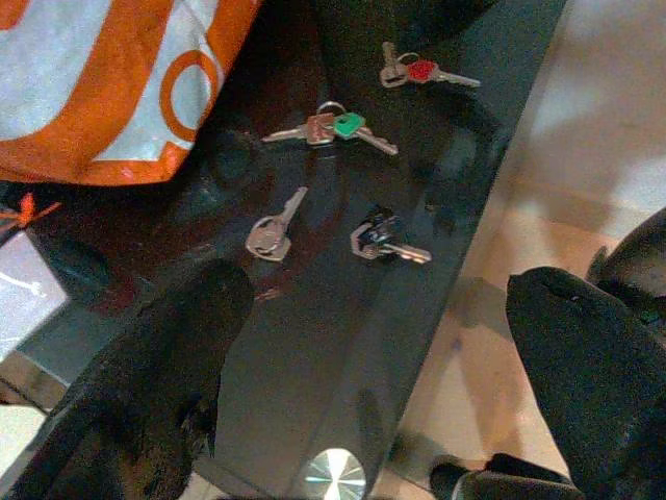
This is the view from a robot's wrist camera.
3D dist point [352, 168] to the silver key @ [273, 229] (inches)	2.3
point [124, 174] camera range (inches)	10.2
measured depth of the silver key @ [273, 229] (inches)	9.3
sensor-to-black-capped key @ [380, 238] distance (inches)	8.7
